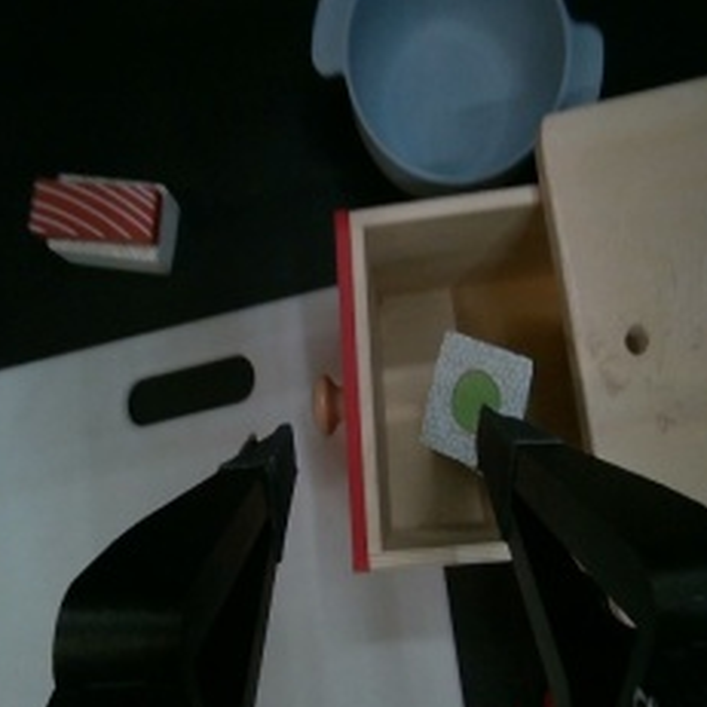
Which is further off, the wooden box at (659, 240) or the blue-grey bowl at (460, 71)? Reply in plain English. In this photo, of the wooden box at (659, 240) and the blue-grey bowl at (460, 71), the more distant one is the blue-grey bowl.
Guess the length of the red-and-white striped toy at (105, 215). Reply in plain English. The longest visible dimension of the red-and-white striped toy at (105, 215) is 0.094 metres.
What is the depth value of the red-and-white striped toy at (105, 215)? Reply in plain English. The scene depth at the red-and-white striped toy at (105, 215) is 0.308 metres.
